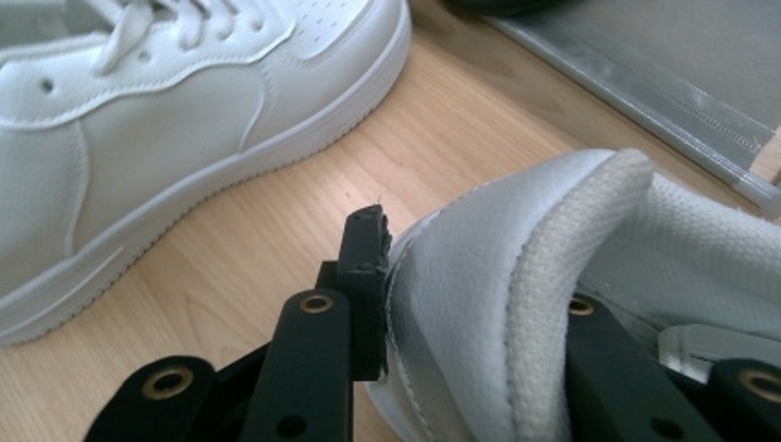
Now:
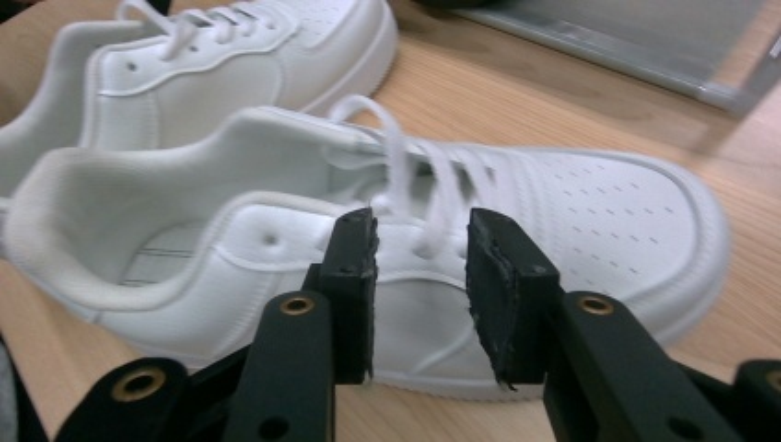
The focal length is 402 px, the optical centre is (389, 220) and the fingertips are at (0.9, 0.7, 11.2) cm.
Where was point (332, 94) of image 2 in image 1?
[319, 119]
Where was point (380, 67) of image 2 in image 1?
[385, 82]
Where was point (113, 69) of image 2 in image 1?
[17, 89]
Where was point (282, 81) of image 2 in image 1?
[264, 103]
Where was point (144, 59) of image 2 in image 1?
[67, 74]
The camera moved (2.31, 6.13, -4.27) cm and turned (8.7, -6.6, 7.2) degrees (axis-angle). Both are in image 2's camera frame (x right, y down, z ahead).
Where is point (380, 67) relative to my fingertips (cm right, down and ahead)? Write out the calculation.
In image 1: (385, 82)
Lens distortion: small
Corrected for the turn = (385, 82) rotated by (-8.7, 6.6, -7.2) degrees = (418, 146)
Shift in y = 146 − 67 = 79 px
Pixels from centre = 146 − 220 = -74 px
Depth = (focal length × move down − pixels from centre × move ahead) ÷ shift = (402 × 6.13 − (-74) × (-4.27)) ÷ 79 = (2464.26 − 315.98) ÷ 79 = 2148.28 ÷ 79 = 27.2 cm
Right of the camera = (x − centre x) × depth ÷ focal length = (380 − 389) × 27.2 ÷ 402 = -0.6 cm
Down from the camera = (y − centre y) × depth ÷ focal length = (67 − 220) × 27.2 ÷ 402 = -10.4 cm
Offset = (right, down, depth) − fingertips = (-0.6, -10.4, 27.2) − (0.9, 0.7, 11.2) = (-1.5, -11.1, 16.0) cm
Between the fingers? no
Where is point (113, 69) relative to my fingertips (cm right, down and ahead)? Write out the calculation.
In image 1: (17, 89)
Lens distortion: small
Corrected for the turn = (17, 89) rotated by (-8.7, 6.6, -7.2) degrees = (95, 201)
Shift in y = 201 − 69 = 132 px
Pixels from centre = 201 − 220 = -19 px
Depth = (focal length × move down − pixels from centre × move ahead) ÷ shift = (402 × 6.13 − (-19) × (-4.27)) ÷ 132 = (2464.26 − 81.13) ÷ 132 = 2383.13 ÷ 132 = 18.1 cm
Right of the camera ≈ -12.6 cm
Down from the camera ≈ -6.9 cm
Offset = (right, down, depth) − fingertips = (-12.6, -6.9, 18.1) − (0.9, 0.7, 11.2) = (-13.5, -7.6, 6.9) cm
Between the fingers? no
